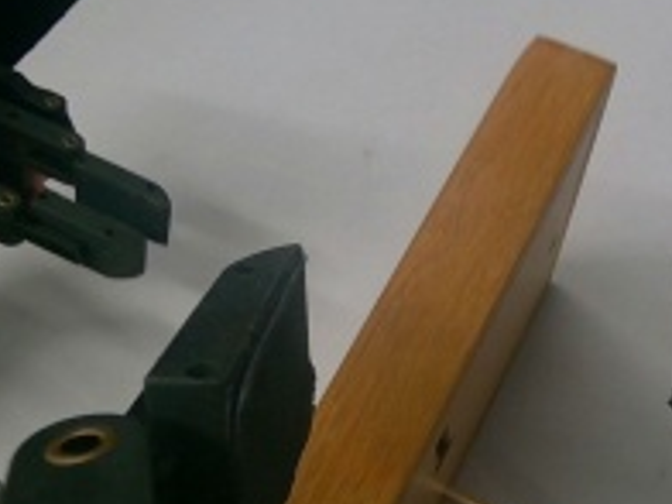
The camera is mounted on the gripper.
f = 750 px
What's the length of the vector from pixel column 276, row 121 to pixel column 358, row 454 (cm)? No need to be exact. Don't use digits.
Twenty-nine centimetres

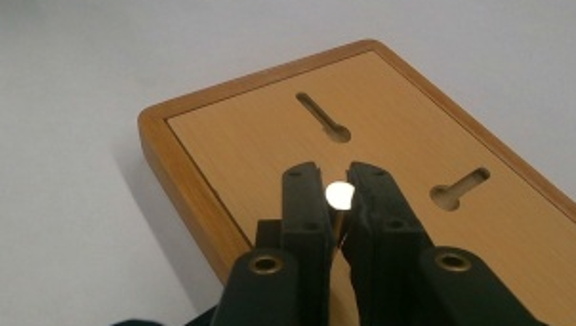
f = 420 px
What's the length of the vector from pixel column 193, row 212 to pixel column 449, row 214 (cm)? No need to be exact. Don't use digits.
Nine centimetres

